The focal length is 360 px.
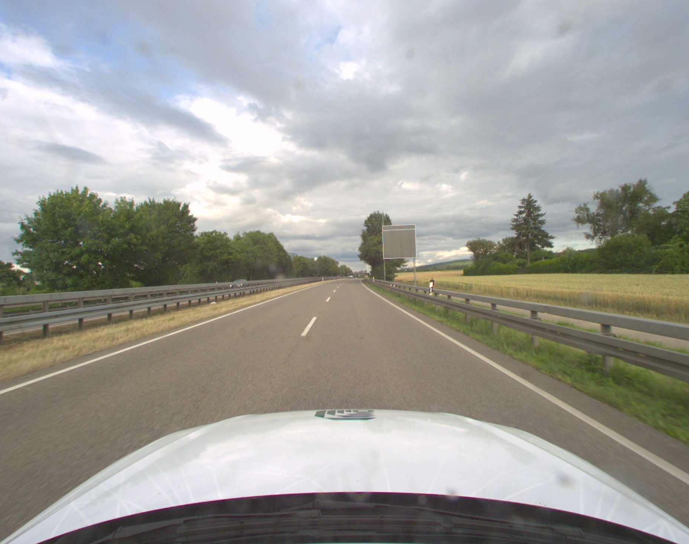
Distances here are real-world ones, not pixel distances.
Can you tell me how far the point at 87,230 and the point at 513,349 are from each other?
32664mm

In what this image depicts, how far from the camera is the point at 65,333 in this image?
34.5 feet

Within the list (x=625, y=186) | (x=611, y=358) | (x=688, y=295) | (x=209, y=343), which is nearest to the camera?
(x=611, y=358)

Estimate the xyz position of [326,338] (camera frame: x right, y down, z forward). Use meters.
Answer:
(-0.45, 1.59, 8.79)

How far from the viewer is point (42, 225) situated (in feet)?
87.7

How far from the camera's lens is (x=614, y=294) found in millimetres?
18711

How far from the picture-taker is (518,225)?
70.5 metres

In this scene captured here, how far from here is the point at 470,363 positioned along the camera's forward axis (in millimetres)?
6049

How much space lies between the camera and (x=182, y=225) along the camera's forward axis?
4189 cm

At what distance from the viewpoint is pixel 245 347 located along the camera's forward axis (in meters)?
7.56

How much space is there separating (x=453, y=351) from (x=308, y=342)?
3.09 metres

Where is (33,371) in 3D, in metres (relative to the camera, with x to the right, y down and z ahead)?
(-5.09, 1.61, 5.84)

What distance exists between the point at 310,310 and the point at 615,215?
218ft

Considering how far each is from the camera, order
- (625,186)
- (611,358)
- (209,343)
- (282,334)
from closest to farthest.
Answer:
(611,358) < (209,343) < (282,334) < (625,186)

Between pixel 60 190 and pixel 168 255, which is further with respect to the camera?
pixel 168 255

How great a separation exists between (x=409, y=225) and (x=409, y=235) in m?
1.04

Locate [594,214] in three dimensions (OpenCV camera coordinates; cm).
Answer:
(4475, -1022, 6549)

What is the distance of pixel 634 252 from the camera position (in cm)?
4570

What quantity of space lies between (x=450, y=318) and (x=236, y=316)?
25.5 feet

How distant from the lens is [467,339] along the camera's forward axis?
8.22m

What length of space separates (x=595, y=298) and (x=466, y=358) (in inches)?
690

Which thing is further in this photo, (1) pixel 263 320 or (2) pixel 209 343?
(1) pixel 263 320

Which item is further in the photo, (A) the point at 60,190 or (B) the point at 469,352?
(A) the point at 60,190
